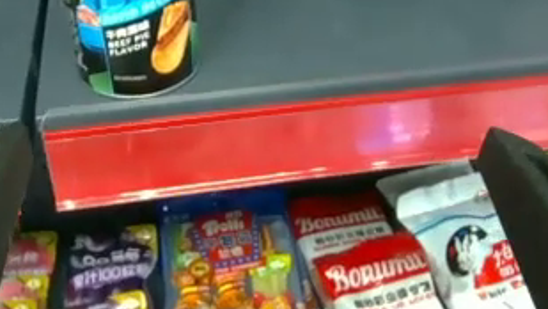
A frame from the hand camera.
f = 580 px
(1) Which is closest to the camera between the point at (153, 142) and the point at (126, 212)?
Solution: point at (153, 142)
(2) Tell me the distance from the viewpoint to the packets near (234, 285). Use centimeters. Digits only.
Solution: 64.1
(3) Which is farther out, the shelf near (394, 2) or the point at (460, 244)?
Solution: point at (460, 244)
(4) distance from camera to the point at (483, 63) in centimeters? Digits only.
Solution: 31.2
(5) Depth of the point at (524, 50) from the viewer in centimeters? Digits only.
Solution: 32.2
